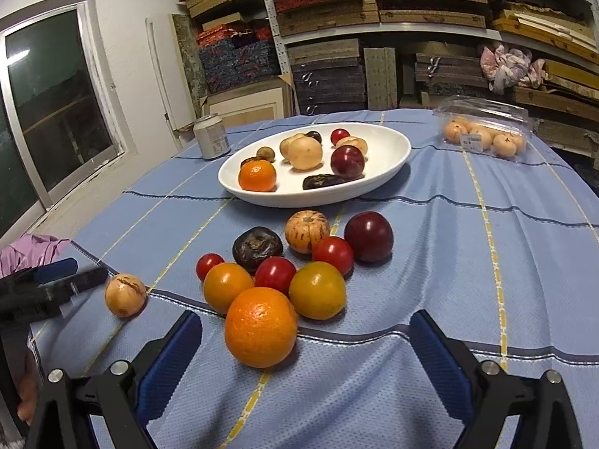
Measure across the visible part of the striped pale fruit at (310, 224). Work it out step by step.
Real span ≈ 3.9 cm
Endpoints: (290, 246), (322, 213)
Span in the image = √((322 − 290)² + (246 − 213)²) = 46 px
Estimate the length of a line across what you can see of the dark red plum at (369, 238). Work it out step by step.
Real span ≈ 3.5 cm
Endpoints: (351, 248), (391, 228)
Span in the image = √((391 − 351)² + (248 − 228)²) = 45 px
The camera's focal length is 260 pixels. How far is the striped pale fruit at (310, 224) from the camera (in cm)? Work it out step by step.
Distance = focal length × real span / span in the image = 260 × 3.9 / 46 = 22.0 cm
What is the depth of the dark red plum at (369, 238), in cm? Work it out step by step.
Distance = focal length × real span / span in the image = 260 × 3.5 / 45 = 20.2 cm
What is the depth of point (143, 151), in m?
1.23
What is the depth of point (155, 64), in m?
1.10
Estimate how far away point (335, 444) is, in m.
0.11
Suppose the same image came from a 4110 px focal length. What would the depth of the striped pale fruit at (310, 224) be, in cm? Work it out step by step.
Distance = focal length × real span / span in the image = 4110 × 3.9 / 46 = 348.5 cm
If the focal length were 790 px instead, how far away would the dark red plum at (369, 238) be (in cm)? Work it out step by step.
Distance = focal length × real span / span in the image = 790 × 3.5 / 45 = 61.4 cm
